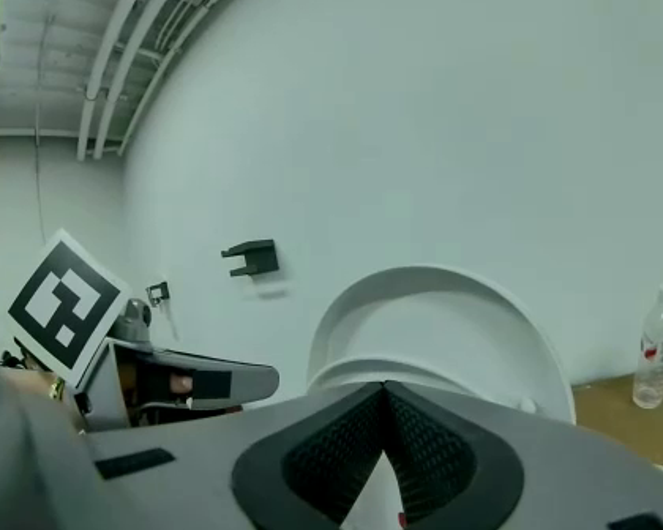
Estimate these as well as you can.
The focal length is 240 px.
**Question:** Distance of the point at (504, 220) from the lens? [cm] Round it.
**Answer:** 37cm

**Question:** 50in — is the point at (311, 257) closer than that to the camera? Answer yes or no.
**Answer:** yes

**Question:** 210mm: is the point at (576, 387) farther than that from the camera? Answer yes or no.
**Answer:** yes

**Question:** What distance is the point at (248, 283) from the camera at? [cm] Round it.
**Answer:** 86cm

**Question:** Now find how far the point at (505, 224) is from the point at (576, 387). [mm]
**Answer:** 372mm

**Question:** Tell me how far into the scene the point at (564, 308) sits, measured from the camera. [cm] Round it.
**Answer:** 31cm

